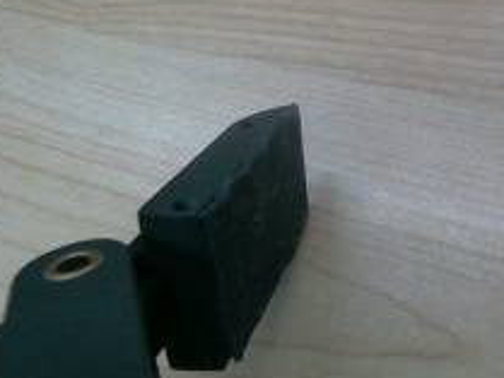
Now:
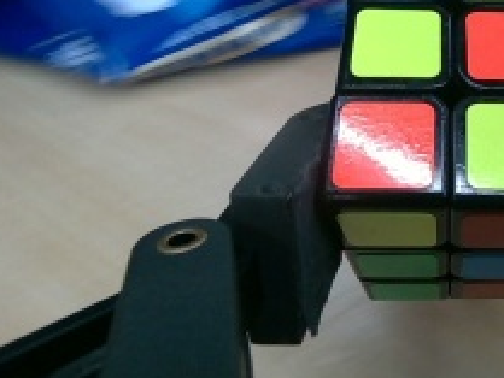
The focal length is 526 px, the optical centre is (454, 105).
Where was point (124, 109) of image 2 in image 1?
out of view
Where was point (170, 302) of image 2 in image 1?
on the gripper
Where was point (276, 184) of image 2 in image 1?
on the gripper
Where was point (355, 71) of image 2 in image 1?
out of view
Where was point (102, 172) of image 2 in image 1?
out of view
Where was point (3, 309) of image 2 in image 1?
out of view
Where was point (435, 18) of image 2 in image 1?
out of view
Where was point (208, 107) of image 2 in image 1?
out of view
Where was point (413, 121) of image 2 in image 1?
out of view
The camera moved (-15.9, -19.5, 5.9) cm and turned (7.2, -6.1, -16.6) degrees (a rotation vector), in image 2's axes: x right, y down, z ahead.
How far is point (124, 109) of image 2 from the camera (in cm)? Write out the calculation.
Match in image 1: out of view, so can't triangulate
Depth by eye: about 18.3 cm
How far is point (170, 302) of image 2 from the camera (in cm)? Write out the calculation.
Match in image 1: it moves with the camera, so can't triangulate
Depth by eye: about 5.3 cm
